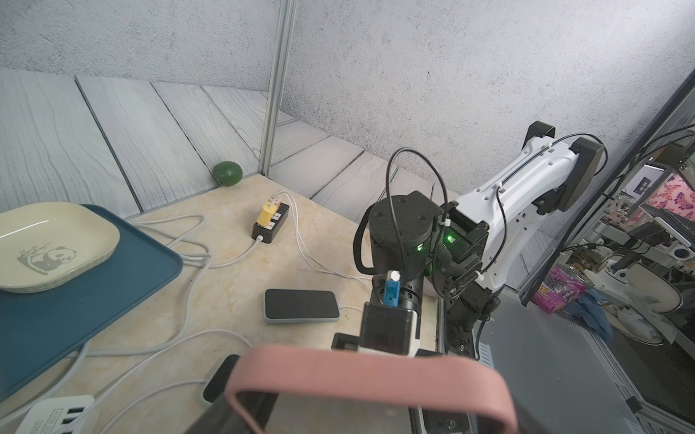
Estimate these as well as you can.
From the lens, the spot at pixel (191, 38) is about 24.3in away.
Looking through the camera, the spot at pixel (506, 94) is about 27.5in away.
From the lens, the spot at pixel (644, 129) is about 24.5in away.
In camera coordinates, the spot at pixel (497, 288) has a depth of 21.2in.
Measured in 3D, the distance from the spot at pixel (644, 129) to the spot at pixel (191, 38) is 43.9in.
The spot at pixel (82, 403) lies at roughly 10.5in from the camera.
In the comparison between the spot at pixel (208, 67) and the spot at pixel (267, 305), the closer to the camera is the spot at pixel (267, 305).
